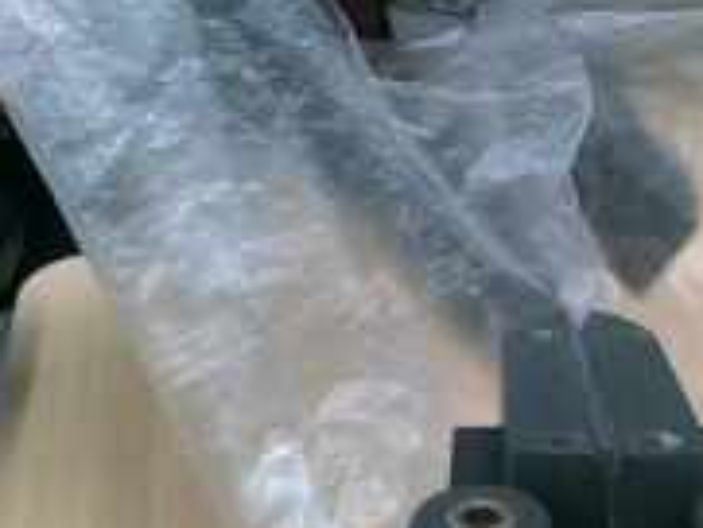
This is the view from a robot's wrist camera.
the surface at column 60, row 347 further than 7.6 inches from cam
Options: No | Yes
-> Yes
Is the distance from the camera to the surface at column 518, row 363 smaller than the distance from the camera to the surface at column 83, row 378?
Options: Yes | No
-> Yes
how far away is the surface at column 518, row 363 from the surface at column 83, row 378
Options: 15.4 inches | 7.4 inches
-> 15.4 inches
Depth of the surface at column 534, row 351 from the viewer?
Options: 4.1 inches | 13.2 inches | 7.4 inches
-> 4.1 inches
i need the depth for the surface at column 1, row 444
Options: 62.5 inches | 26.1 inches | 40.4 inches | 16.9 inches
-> 16.9 inches
